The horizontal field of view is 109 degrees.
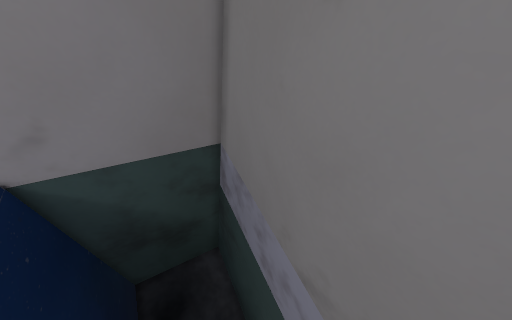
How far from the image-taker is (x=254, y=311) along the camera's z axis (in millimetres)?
798

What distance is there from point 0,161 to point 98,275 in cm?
55.2

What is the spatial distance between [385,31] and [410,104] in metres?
0.063

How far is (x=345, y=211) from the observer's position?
23.1 centimetres

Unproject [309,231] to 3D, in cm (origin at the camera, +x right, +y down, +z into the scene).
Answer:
(9.0, 12.0, 30.8)

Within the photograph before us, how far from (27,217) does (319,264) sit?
0.684 metres

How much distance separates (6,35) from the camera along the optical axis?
278 mm

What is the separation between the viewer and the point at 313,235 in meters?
0.301

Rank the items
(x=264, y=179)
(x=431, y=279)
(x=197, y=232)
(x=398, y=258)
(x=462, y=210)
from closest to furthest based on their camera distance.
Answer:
(x=462, y=210) < (x=431, y=279) < (x=398, y=258) < (x=264, y=179) < (x=197, y=232)

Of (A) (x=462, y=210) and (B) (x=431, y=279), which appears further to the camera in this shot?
(B) (x=431, y=279)

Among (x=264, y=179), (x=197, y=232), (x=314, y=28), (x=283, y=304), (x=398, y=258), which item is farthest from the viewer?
(x=197, y=232)

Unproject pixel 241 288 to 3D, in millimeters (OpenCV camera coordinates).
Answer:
(-73, 648, 928)

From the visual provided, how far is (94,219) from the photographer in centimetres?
59.9

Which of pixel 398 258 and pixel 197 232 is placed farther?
pixel 197 232

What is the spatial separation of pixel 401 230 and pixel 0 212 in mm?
711

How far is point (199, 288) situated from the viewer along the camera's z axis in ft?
3.649

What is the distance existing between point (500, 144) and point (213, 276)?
135.9 centimetres

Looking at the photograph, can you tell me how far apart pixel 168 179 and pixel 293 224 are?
1.553 ft

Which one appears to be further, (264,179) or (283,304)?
(283,304)

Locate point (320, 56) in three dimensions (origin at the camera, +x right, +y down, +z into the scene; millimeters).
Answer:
(73, -117, 209)

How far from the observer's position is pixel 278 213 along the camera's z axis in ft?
1.277

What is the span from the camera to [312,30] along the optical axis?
210 mm

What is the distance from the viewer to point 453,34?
119 mm
